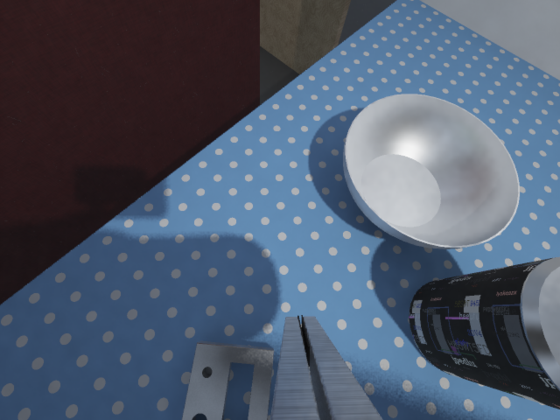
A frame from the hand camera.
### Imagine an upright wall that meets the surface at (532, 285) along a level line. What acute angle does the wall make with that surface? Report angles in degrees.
about 45 deg

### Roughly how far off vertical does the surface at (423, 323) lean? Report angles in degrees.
about 0 deg

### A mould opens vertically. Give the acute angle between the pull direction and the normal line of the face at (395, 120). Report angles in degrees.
about 59 deg

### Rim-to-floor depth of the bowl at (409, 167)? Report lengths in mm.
about 50 mm

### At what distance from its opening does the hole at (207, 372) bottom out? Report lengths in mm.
about 12 mm

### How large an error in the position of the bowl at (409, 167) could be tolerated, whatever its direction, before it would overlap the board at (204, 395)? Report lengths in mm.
about 123 mm

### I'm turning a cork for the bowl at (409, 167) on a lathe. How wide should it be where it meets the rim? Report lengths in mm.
about 142 mm

